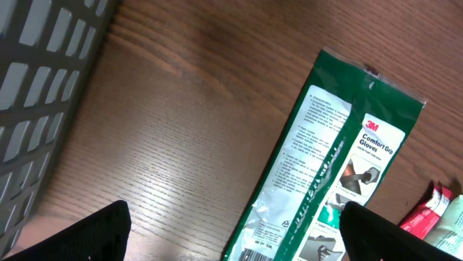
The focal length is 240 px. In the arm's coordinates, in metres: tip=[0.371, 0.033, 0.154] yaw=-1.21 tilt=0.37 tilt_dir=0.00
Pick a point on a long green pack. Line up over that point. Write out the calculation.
Long green pack: pixel (352, 119)
Going straight down, the gripper lands at: (211, 146)
Error right in the picture ≈ 0.151 m
Error up in the picture ≈ 0.031 m
Picture right, in the arm's axes = (cos(yaw), sin(yaw)) = (cos(-1.21), sin(-1.21)) = (0.353, -0.936)
Picture up, in the arm's axes = (-sin(yaw), cos(yaw)) = (0.936, 0.353)
Move = error right * picture right + error up * picture up = 0.151 * (0.353, -0.936) + 0.031 * (0.936, 0.353) = (0.082, -0.130) m
New position = tip + move = (0.371, 0.033) + (0.082, -0.130) = (0.453, -0.097) m
Length of the move = sqrt(0.082^2 + (-0.130)^2) = 0.154 m
Lined up to begin with (within 0.02 m)? 0.154 >= 0.02, so no
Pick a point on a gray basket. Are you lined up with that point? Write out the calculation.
Gray basket: pixel (52, 29)
Going straight down, the gripper lands at: (211, 146)
Error right in the picture ≈ -0.098 m
Error up in the picture ≈ 0.086 m
Picture right, in the arm's axes = (cos(yaw), sin(yaw)) = (cos(-1.21), sin(-1.21)) = (0.353, -0.936)
Picture up, in the arm's axes = (-sin(yaw), cos(yaw)) = (0.936, 0.353)
Move = error right * picture right + error up * picture up = -0.098 * (0.353, -0.936) + 0.086 * (0.936, 0.353) = (0.046, 0.122) m
New position = tip + move = (0.371, 0.033) + (0.046, 0.122) = (0.417, 0.155) m
Length of the move = sqrt(0.046^2 + 0.122^2) = 0.130 m
Lined up (within 0.02 m)? 0.130 >= 0.02, so no
